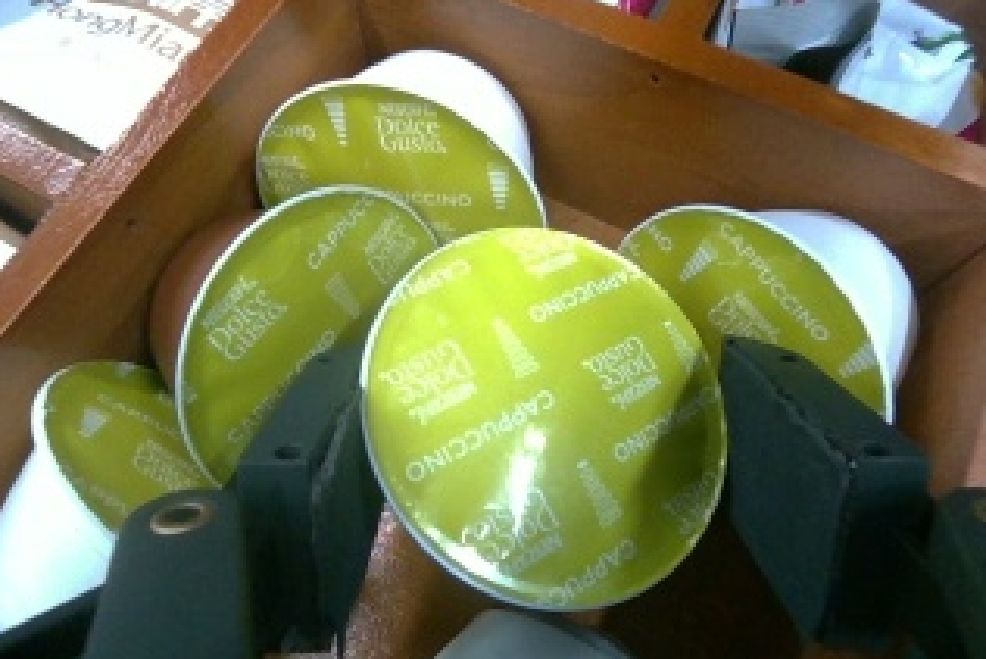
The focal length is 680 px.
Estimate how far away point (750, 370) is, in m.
0.079
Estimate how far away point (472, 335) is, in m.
0.085
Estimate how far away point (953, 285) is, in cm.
11.0
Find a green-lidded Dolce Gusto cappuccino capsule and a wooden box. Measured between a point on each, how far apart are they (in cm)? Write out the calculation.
Green-lidded Dolce Gusto cappuccino capsule: pixel (544, 423), depth ≈ 8.3 cm
Wooden box: pixel (672, 123), depth ≈ 11.7 cm
Difference in the image plane ≈ 5.4 cm
Depth difference = 11.7 - 8.3 = 3.4 cm
Straight-line distance = √(difference in the image plane² + depth difference²) = √(5.4² + 3.4²) = 6.4 cm
